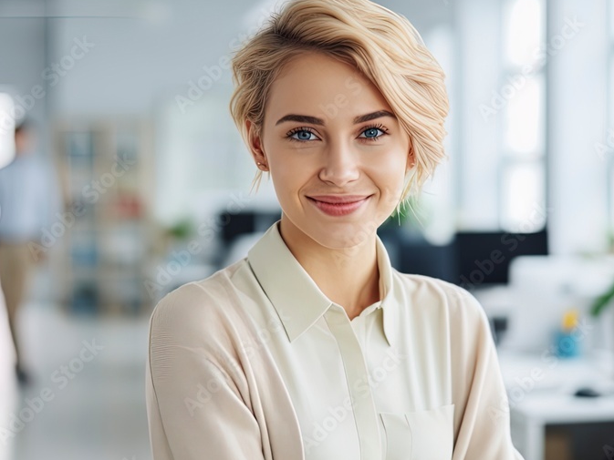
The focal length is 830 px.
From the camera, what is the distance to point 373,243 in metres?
1.29

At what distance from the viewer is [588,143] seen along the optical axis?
6.22 metres

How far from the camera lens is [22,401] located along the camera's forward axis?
602cm

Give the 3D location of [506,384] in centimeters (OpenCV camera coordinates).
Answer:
(76, 59, 317)

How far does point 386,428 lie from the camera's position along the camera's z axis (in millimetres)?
1210

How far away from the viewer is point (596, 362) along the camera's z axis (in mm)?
3705

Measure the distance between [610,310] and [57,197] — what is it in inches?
324

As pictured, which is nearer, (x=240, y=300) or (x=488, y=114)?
(x=240, y=300)

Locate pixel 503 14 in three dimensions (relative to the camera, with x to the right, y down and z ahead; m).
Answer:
(1.78, -1.97, 7.66)

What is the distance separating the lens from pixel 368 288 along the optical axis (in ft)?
4.27

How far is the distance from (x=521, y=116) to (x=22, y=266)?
170 inches

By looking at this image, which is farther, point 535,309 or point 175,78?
point 175,78

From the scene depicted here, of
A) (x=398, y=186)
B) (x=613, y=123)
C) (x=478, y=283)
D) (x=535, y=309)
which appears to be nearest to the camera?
(x=398, y=186)

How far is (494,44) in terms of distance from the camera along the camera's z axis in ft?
25.6

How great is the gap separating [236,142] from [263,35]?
33.1 feet

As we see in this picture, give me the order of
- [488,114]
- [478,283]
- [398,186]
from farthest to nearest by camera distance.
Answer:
[488,114] → [478,283] → [398,186]

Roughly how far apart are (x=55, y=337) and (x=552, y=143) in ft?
18.4

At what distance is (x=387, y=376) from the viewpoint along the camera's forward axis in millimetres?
1238

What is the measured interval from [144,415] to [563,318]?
2.99 meters

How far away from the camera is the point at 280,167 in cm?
117

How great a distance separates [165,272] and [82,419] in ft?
14.5

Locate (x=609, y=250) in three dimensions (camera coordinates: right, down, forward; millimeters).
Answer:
(1731, 115, 4817)

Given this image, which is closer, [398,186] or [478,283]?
[398,186]
